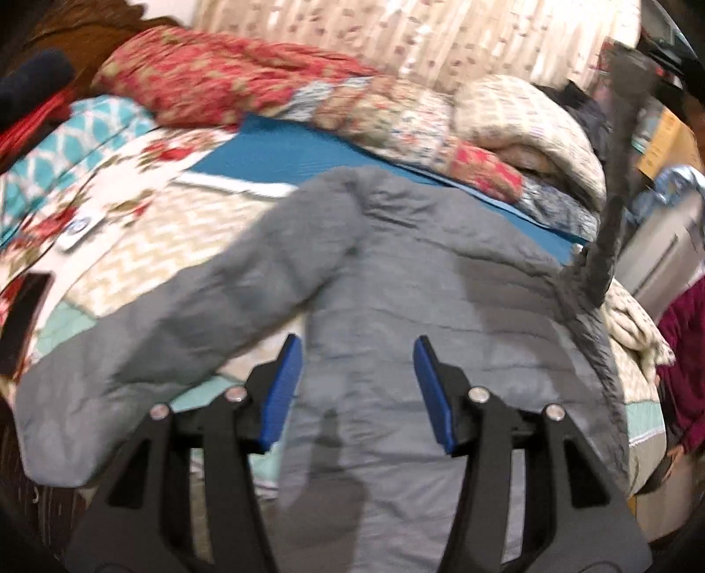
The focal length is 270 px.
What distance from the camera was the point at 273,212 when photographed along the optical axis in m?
0.23

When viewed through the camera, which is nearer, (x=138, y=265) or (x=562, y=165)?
(x=138, y=265)

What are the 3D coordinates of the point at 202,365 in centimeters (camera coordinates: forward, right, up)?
(17.1, -11.3, -6.3)

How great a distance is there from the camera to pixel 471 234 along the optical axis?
1.223ft

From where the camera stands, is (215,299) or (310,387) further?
(310,387)

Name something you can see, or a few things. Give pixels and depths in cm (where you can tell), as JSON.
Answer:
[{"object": "grey quilted jacket", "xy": [419, 287], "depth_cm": 32.0}, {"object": "blue sheet", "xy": [282, 154], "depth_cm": 52.7}, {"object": "dark phone-like slab", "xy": [22, 318]}, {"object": "patterned quilt", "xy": [146, 229], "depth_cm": 28.6}]

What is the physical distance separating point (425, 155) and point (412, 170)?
5.2 centimetres

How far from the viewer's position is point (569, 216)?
696 millimetres

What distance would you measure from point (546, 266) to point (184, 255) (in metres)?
0.53

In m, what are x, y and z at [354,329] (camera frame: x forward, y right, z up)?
(0.256, -0.002, -0.047)

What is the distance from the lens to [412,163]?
0.63 m

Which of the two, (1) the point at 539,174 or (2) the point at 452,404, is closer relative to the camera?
(2) the point at 452,404

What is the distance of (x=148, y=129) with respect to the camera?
0.50 meters

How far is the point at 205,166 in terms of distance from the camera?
0.43 metres

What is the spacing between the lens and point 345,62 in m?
0.84

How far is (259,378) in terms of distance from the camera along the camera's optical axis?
0.08 m

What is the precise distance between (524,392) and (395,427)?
0.469 ft

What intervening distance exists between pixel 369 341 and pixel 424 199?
275 millimetres
